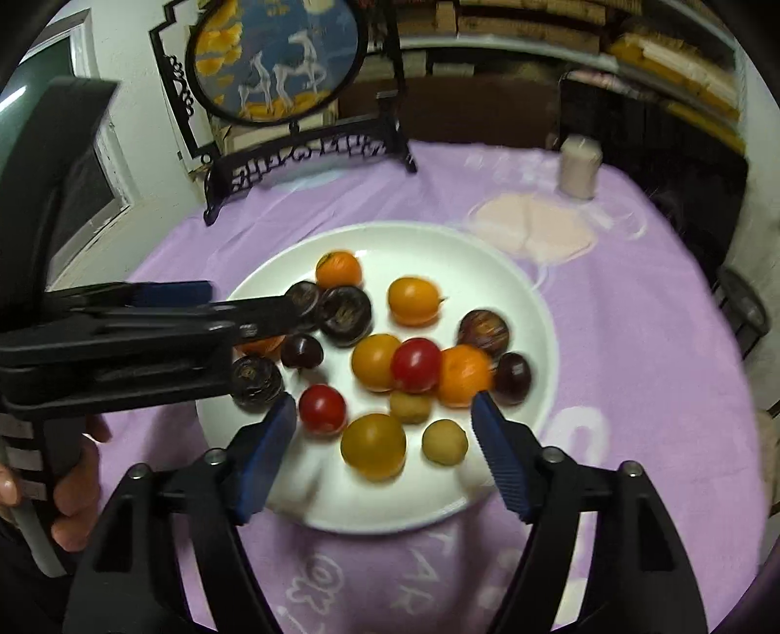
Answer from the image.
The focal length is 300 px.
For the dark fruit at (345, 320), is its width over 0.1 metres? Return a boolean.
False
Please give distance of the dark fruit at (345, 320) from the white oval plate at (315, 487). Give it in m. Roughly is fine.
0.12 metres.
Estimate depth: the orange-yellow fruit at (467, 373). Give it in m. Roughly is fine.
0.16 metres.
